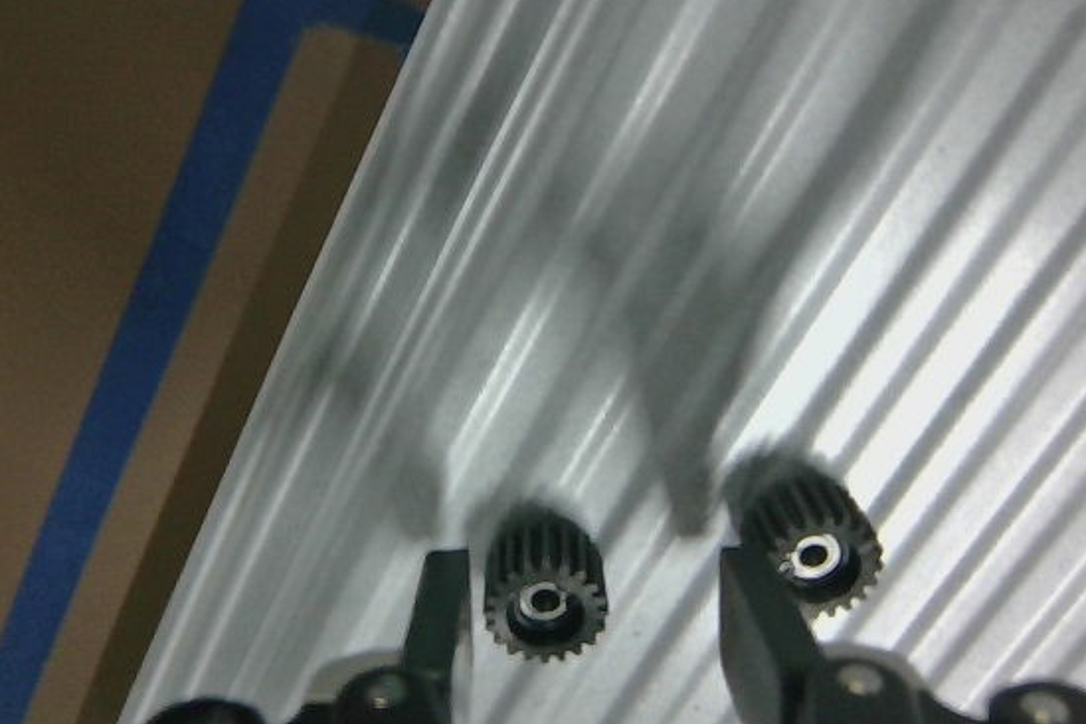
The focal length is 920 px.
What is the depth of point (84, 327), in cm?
15.4
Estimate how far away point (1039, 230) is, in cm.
14.5
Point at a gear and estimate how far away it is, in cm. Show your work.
Position in the image: (546, 606)
Edge pixels: (546, 511), (546, 659)
Apparent span = 659 − 511 = 148 px
Physical span ≈ 2.4 cm
Depth = focal length × physical span ÷ apparent span = 920 × 2.4 ÷ 148 = 14.9 cm
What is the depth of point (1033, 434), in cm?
15.6
